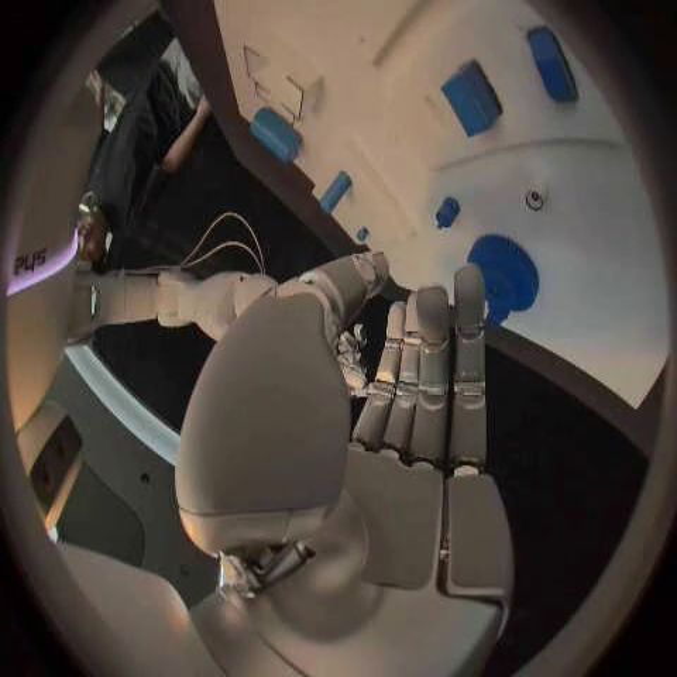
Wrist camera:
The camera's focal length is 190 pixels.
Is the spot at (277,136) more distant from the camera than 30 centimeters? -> no
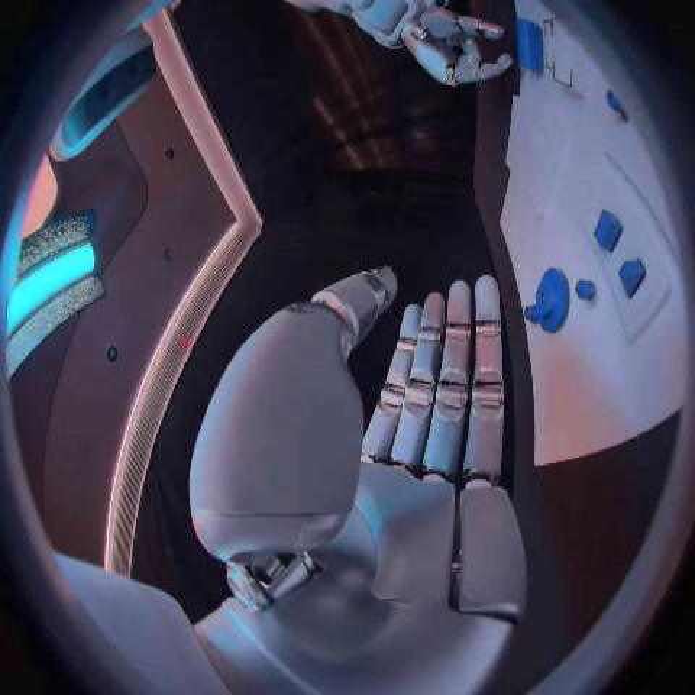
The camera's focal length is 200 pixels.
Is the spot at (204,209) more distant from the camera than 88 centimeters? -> yes
